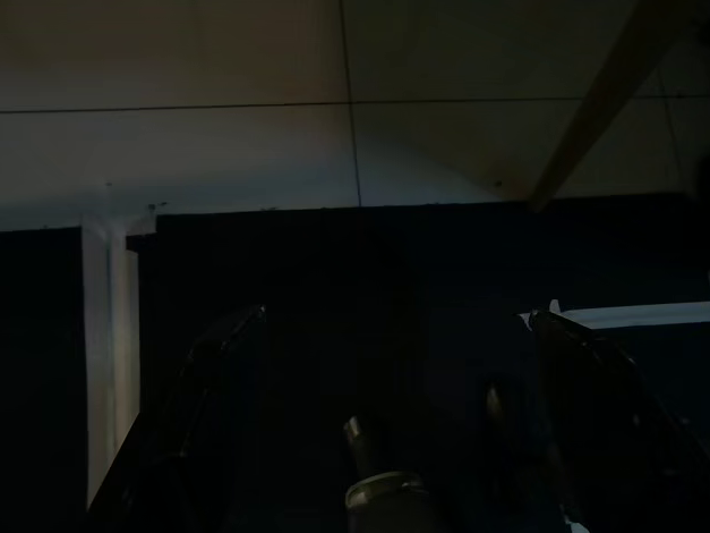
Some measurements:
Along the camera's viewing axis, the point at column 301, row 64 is 79.9 cm out.
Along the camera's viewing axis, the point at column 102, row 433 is 60.4 cm out.
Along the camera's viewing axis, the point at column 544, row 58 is 84.3 cm out.
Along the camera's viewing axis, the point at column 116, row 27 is 80.1 cm out.
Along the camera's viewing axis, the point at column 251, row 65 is 79.3 cm out.
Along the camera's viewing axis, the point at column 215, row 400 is 7.6 cm out.
